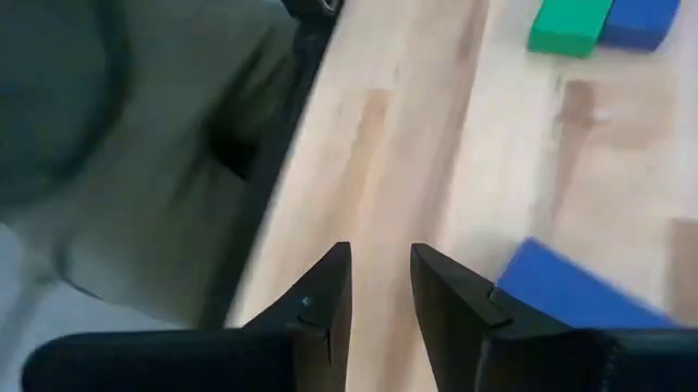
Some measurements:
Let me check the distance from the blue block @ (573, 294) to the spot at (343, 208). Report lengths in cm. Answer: 10.7 centimeters
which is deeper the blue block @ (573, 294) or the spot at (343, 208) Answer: the spot at (343, 208)
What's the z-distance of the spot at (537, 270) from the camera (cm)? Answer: 13.2 centimeters
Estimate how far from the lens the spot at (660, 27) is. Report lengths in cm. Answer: 15.3 centimeters
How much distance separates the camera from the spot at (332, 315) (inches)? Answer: 2.5 inches
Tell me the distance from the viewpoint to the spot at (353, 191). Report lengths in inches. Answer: 7.3 inches
